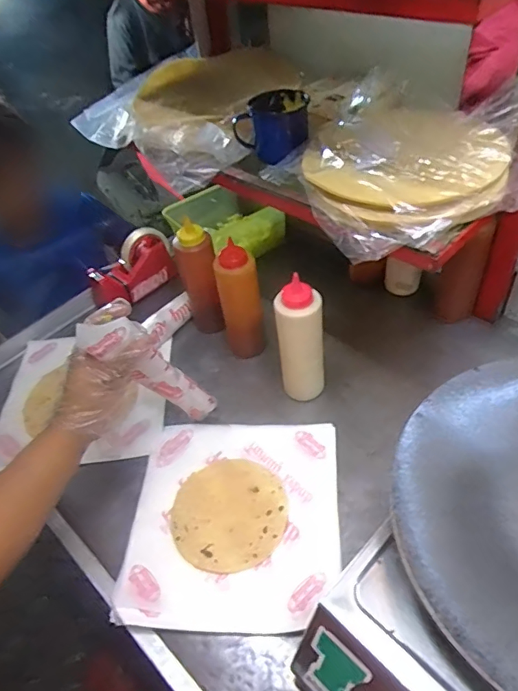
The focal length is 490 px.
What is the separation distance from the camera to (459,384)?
51.6cm

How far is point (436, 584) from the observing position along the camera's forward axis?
39.4cm

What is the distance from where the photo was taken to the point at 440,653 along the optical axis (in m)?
0.404

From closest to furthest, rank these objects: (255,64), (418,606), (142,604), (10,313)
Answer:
1. (418,606)
2. (142,604)
3. (255,64)
4. (10,313)

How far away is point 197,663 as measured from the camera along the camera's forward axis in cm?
51.7

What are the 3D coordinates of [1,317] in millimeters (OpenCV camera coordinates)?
(-617, -67, 1184)

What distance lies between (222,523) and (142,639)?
149mm

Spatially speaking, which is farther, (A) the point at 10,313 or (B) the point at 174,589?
(A) the point at 10,313

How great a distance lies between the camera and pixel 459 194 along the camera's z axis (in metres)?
0.493

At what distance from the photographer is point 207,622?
537 mm

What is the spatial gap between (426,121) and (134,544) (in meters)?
0.611

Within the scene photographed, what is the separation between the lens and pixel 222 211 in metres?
1.079

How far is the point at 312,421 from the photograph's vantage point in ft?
2.294

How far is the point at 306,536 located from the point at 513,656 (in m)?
0.263

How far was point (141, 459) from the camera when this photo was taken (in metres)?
0.695

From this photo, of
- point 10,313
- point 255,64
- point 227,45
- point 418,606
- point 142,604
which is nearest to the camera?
point 418,606

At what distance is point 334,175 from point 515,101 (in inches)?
8.79

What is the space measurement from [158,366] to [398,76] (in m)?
0.509

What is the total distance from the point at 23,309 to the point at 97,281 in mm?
393

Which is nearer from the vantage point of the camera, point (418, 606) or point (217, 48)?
point (418, 606)

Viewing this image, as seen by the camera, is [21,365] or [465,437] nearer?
[465,437]

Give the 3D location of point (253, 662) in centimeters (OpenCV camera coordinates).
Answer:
(-0.5, 32.9, 51.2)

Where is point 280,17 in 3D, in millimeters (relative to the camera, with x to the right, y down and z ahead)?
(35, -534, 804)
